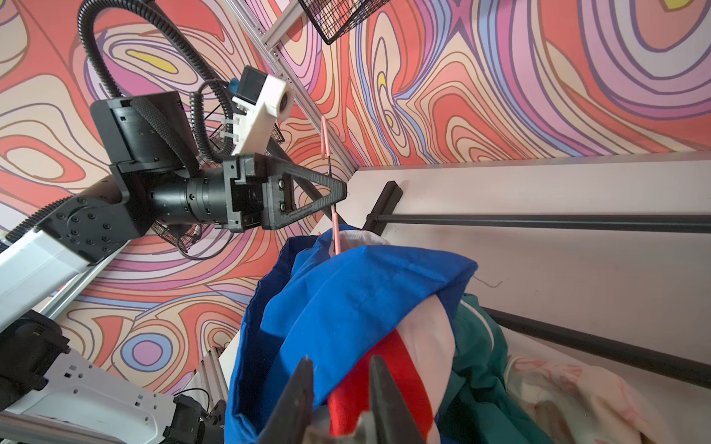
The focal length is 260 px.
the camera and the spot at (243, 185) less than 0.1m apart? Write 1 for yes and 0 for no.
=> 0
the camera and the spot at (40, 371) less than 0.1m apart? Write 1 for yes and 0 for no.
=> 0
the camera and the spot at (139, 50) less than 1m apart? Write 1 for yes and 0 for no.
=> 1
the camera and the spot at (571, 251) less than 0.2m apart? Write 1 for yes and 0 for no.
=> 0
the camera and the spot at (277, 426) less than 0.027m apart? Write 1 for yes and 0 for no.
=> 0
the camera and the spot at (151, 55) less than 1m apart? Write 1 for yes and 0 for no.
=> 1
